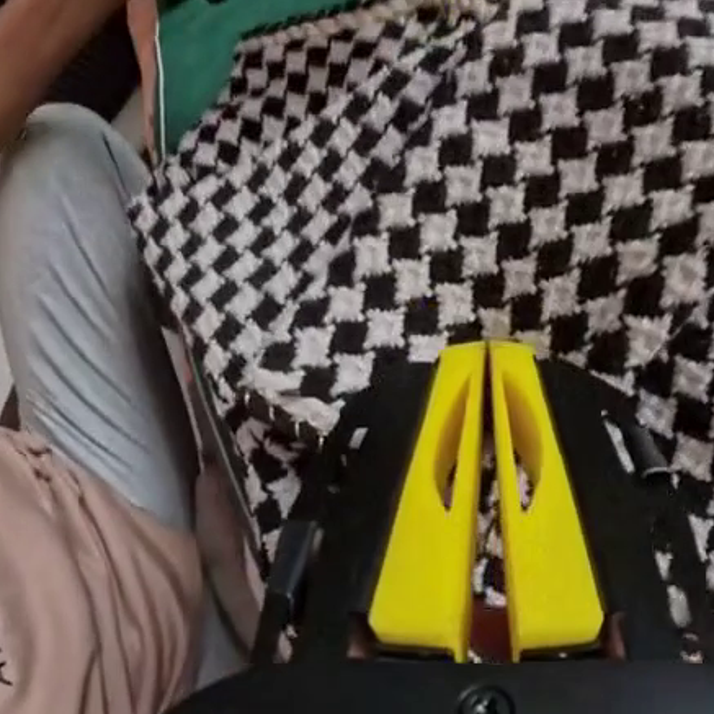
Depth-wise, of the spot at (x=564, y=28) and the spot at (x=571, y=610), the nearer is the spot at (x=571, y=610).
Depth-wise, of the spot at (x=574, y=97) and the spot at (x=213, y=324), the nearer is the spot at (x=574, y=97).
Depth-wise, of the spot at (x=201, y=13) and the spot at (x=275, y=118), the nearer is the spot at (x=275, y=118).
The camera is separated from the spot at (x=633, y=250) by 18.2 centimetres.
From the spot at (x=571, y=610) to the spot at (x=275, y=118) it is 34.6 centimetres.
